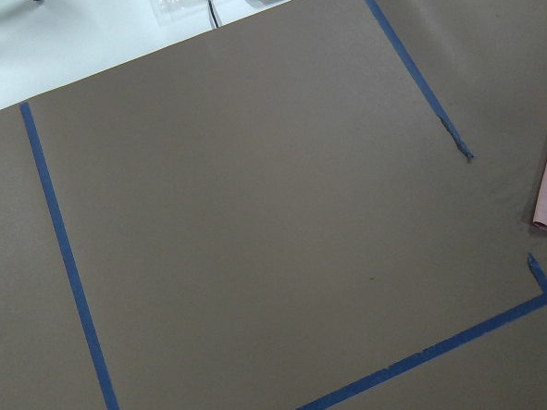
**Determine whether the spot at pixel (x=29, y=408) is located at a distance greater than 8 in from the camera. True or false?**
true

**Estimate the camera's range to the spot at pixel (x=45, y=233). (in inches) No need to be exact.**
17 in, roughly.

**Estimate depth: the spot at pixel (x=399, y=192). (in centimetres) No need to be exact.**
Estimated at 43 cm.

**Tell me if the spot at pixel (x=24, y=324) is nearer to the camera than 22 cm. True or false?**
false

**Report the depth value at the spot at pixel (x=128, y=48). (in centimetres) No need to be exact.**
It's roughly 60 cm from the lens.

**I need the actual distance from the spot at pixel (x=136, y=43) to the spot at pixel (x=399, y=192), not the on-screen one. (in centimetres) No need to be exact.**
approx 42 cm

